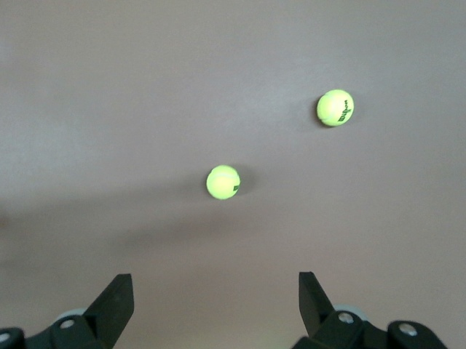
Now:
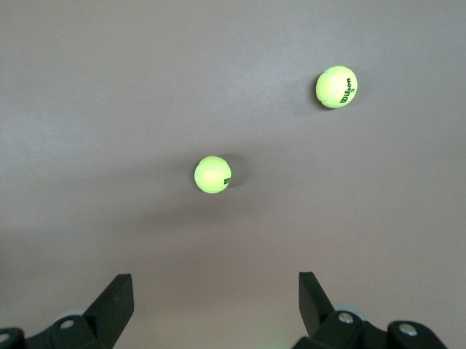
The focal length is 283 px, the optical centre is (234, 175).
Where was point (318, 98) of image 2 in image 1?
[319, 117]
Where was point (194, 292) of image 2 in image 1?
[200, 294]
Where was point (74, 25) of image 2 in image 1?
[107, 48]
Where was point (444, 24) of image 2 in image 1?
[428, 57]
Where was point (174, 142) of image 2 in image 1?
[189, 152]
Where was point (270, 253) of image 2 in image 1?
[273, 258]
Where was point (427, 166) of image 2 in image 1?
[417, 180]
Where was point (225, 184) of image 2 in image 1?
[234, 190]
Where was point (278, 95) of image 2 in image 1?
[283, 113]
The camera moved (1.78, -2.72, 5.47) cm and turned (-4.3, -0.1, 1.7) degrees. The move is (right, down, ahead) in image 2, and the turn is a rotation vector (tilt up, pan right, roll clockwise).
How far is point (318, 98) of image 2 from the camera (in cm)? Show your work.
Match in image 1: (319, 117)
Lens distortion: small
With the camera's turn undone = (319, 117) rotated by (4.3, 0.1, -1.7) degrees = (319, 92)
Parallax in y = 92 - 98 = -6 px, too small to triangulate
Depth ≈ 50.0 cm
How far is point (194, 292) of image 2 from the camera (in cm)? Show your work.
Match in image 1: (200, 294)
Lens distortion: small
With the camera's turn undone = (200, 294) rotated by (4.3, 0.1, -1.7) degrees = (205, 271)
Parallax in y = 271 - 292 = -21 px
Pixels from centre = 271 - 175 = 96 px
Depth = (focal length × move down - pixels from centre × move ahead) / parallax = (283 × (-2.72) - 96 × 5.47) / (-21) = (-769.76 - 525.12) / (-21) = -1294.88 / (-21) = 61.7 cm
